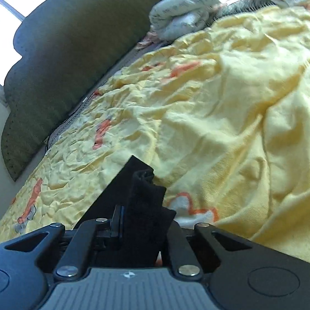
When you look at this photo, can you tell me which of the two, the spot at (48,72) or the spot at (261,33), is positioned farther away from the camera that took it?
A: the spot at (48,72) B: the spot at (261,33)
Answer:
A: the spot at (48,72)
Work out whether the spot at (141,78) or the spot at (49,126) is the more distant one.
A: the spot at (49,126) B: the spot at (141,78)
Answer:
A: the spot at (49,126)
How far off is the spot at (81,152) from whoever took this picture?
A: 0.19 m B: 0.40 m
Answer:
B: 0.40 m
